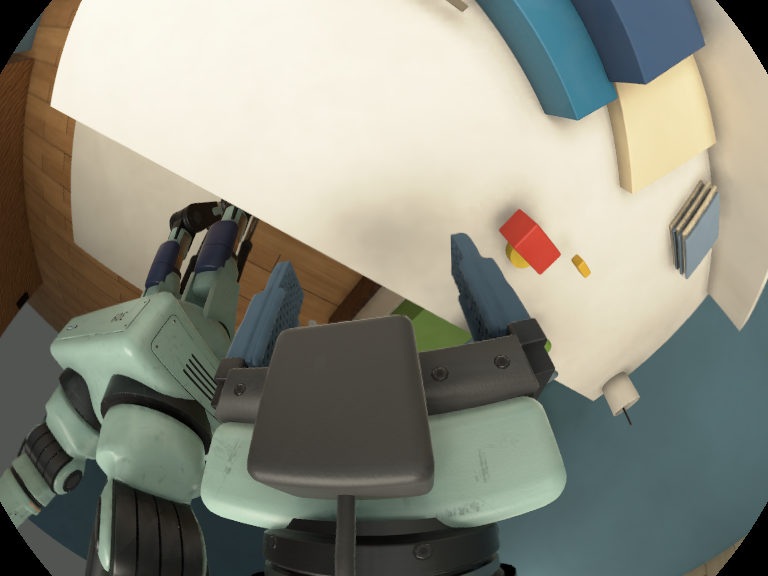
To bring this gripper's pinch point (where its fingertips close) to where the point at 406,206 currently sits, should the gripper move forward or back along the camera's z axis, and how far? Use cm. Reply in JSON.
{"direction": "forward", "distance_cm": 8.1}

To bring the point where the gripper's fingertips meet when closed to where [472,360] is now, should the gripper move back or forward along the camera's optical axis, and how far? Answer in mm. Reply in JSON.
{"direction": "back", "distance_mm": 89}

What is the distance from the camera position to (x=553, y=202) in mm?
235

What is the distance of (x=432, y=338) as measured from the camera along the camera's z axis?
2.673 ft

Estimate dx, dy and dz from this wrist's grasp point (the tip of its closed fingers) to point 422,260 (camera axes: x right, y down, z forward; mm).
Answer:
(48, -16, 119)

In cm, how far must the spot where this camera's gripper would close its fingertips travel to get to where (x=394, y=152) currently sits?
11.5

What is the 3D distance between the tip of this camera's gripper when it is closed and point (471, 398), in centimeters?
11.0

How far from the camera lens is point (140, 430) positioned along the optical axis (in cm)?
14.9

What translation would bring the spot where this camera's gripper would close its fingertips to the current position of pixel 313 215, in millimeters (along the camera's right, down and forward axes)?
(-60, -56, 81)

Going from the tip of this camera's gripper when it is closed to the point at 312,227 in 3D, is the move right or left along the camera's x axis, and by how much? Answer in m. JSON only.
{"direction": "left", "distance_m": 0.062}

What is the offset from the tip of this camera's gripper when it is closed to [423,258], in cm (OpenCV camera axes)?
(4.8, -1.8, 11.7)

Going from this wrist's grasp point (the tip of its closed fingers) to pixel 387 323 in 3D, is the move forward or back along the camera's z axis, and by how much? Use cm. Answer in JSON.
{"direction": "back", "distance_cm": 10.3}

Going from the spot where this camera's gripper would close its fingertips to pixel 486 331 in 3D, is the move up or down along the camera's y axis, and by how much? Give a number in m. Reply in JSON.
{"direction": "down", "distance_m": 0.031}

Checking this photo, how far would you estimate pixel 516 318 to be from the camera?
0.089 metres

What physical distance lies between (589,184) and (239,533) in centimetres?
511.8

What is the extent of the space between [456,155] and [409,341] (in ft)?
0.693

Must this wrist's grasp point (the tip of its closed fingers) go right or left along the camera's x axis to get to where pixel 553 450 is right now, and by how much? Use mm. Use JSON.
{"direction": "right", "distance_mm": 45}

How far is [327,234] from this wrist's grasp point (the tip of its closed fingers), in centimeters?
11.3

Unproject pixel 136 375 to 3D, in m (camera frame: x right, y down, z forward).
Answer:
(-0.255, 0.090, 0.177)

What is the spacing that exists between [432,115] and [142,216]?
1425mm
